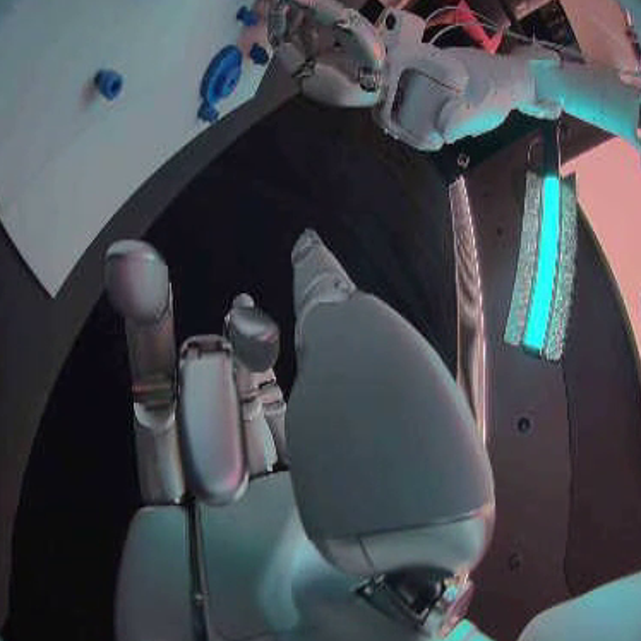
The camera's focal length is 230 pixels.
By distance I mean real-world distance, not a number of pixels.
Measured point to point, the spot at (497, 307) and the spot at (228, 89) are 6.6 feet apart.
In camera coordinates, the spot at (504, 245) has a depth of 5.6 feet.
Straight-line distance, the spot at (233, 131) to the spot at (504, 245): 7.4 feet.
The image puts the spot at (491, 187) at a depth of 6.8 feet.
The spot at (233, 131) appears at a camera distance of 1.3 feet.
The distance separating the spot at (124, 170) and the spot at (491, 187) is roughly 10.1 feet.
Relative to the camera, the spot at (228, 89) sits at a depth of 0.7 feet.
